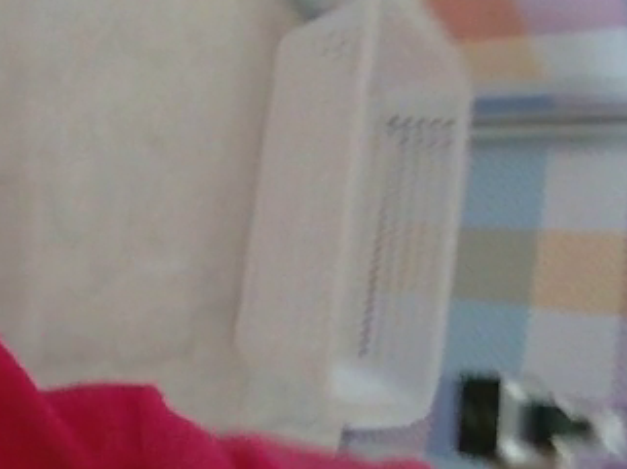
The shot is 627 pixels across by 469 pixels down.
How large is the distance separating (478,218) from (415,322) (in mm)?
193

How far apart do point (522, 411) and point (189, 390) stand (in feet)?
0.946

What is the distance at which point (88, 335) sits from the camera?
46.9cm

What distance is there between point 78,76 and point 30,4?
0.052 meters

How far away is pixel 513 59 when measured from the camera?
794mm

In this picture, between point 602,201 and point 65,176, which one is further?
point 602,201

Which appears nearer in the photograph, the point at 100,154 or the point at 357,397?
the point at 100,154

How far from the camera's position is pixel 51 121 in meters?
0.430

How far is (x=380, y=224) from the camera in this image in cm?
80.2

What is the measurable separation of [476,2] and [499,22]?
37 millimetres

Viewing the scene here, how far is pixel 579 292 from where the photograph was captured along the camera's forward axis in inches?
33.19

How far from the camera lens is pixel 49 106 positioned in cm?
42.9

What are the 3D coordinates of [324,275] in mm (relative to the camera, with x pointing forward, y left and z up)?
(557, -7, -30)

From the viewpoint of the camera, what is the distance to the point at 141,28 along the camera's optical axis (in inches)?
19.63

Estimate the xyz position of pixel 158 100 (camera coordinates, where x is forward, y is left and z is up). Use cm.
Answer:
(51.8, 10.7, 9.2)

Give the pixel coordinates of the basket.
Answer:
(365,224)

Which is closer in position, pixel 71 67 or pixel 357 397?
pixel 71 67

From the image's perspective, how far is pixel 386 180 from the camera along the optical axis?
808 mm
